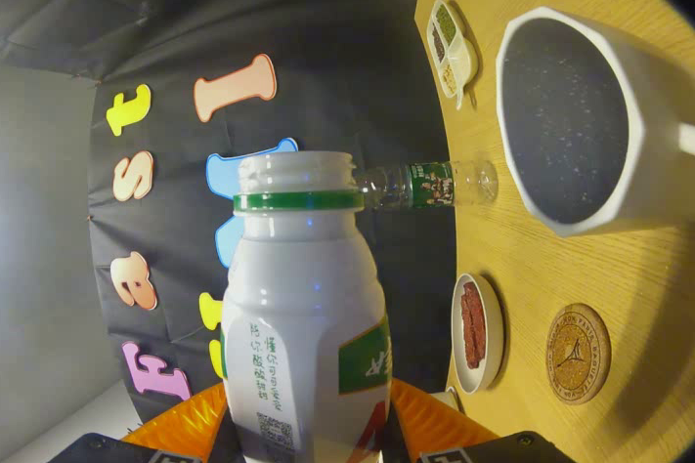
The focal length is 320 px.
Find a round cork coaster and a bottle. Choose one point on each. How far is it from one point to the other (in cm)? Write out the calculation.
Round cork coaster: pixel (577, 347), depth ~ 15.9 cm
Bottle: pixel (308, 347), depth ~ 8.0 cm
Difference in the image plane ~ 19.2 cm
Depth difference = 15.9 - 8.0 = 7.9 cm
Straight-line distance = sqrt(difference in the image plane**2 + depth difference**2) = sqrt(19.2**2 + 7.9**2) = 20.8 cm
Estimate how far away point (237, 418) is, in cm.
9.6
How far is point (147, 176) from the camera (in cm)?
93.7
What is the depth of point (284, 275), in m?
0.083
